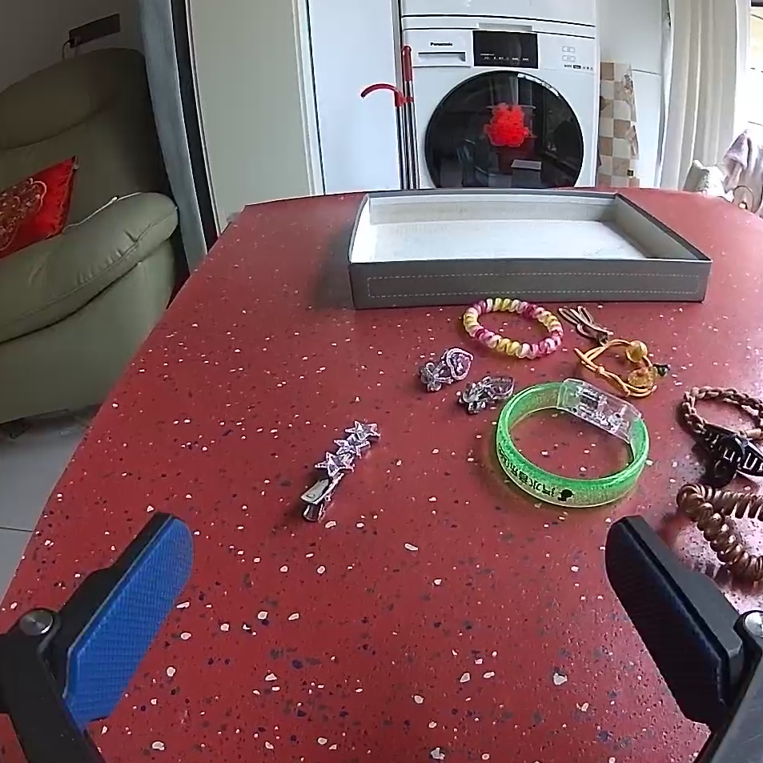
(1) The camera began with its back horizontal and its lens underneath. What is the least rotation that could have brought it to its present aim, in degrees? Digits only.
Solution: 55
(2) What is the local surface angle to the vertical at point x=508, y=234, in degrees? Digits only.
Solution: 89
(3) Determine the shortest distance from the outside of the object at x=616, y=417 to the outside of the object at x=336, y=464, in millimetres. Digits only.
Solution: 59
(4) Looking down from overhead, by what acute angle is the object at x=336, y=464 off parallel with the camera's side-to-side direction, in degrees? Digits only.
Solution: 61
